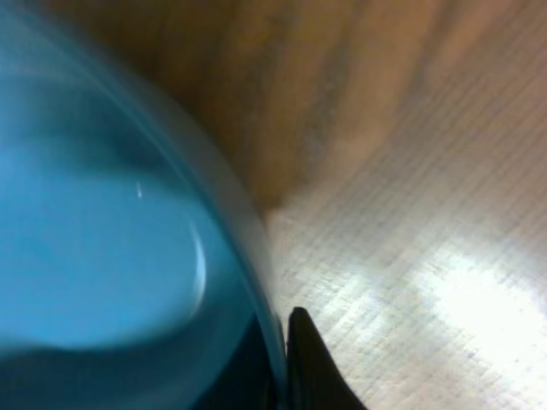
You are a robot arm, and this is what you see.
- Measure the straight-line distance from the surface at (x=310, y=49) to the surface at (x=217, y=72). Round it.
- 3 centimetres
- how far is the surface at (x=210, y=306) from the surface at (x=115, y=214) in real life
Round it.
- 4 centimetres
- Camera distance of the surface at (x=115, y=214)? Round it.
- 12 centimetres
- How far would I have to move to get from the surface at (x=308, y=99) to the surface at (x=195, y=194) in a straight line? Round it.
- 5 centimetres
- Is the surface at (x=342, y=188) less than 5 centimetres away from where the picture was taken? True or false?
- False
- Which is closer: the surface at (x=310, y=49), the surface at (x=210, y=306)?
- The surface at (x=310, y=49)
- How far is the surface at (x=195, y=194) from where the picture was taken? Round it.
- 12 centimetres
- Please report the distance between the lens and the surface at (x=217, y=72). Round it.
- 11 centimetres
